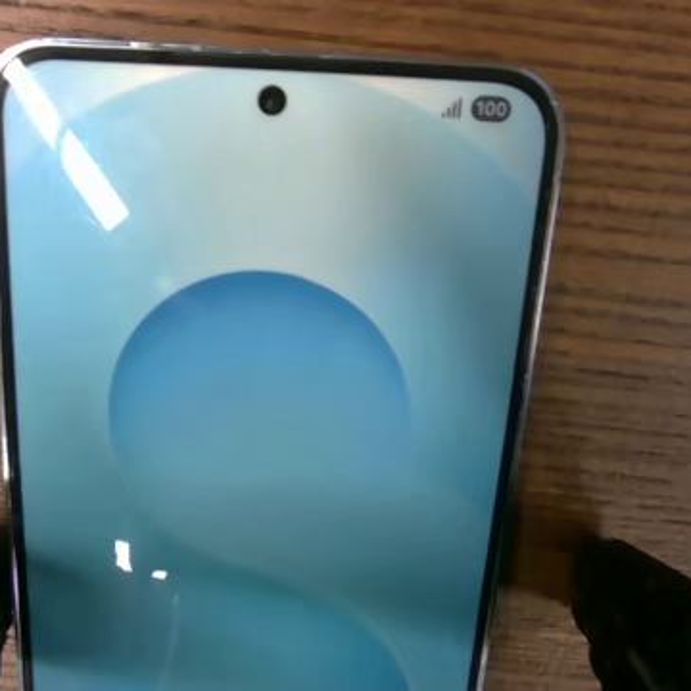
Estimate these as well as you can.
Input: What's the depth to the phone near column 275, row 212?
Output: 8.0 cm
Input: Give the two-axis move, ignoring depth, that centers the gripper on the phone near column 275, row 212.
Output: 0.3 cm to the left, 5.3 cm up
